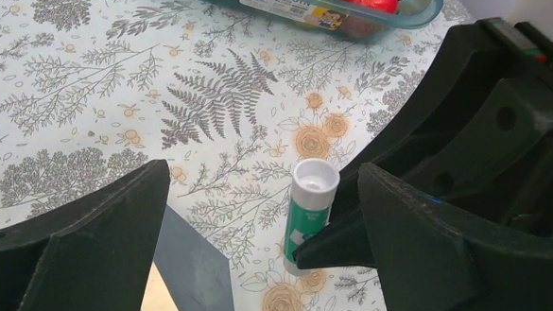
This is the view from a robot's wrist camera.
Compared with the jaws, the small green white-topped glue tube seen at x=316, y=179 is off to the right.
